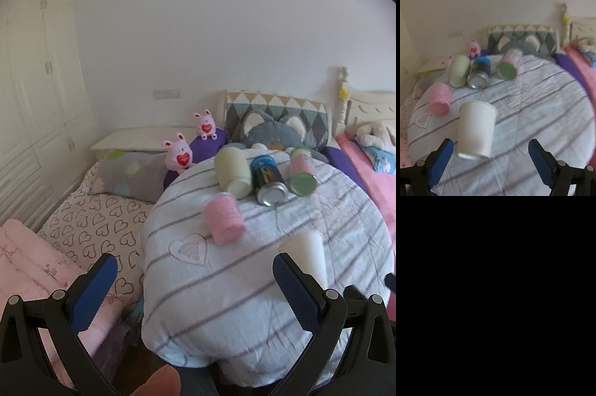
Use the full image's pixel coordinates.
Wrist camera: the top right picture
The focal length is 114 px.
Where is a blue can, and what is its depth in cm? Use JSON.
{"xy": [479, 75], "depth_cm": 29.7}
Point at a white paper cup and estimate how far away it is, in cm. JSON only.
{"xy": [476, 129], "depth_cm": 17.7}
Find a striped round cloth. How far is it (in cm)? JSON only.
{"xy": [538, 124], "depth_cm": 21.8}
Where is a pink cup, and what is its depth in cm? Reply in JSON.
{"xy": [439, 102], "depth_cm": 25.6}
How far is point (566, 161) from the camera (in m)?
0.153
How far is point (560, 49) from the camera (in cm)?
84.2
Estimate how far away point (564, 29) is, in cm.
73.1
